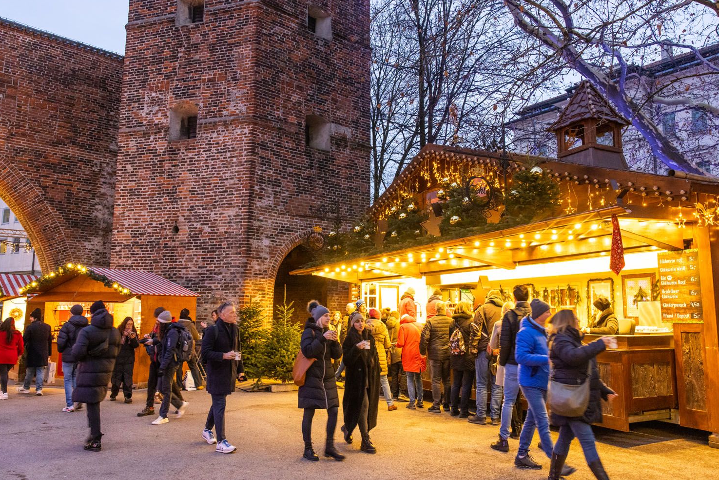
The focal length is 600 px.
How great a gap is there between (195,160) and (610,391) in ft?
42.9

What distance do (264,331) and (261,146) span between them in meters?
4.90

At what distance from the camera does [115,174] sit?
18920 millimetres

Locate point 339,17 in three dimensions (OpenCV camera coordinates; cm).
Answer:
(-60, -668, 1798)

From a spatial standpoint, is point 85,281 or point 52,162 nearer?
point 85,281

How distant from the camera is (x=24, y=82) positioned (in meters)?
17.1

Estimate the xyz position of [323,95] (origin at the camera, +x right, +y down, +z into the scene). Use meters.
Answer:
(-1.03, -4.17, 17.27)

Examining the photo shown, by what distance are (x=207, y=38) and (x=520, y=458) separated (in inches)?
548

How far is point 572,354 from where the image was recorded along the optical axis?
16.2 ft

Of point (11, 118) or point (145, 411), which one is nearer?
point (145, 411)

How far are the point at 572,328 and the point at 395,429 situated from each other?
3.84 metres

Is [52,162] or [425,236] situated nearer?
[425,236]

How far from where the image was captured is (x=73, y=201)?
17969mm

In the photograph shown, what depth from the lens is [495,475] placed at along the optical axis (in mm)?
5908

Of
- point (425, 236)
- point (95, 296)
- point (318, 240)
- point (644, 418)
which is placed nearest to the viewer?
point (644, 418)

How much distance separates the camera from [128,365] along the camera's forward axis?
36.0ft

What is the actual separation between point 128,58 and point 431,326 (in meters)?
12.4

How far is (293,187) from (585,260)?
872 centimetres

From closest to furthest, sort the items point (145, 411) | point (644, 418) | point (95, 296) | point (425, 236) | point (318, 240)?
1. point (644, 418)
2. point (145, 411)
3. point (425, 236)
4. point (95, 296)
5. point (318, 240)

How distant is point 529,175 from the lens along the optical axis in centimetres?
937

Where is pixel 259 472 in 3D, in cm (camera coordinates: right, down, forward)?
(-99, 232, 596)

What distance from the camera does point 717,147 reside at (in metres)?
22.8

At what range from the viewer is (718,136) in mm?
21814
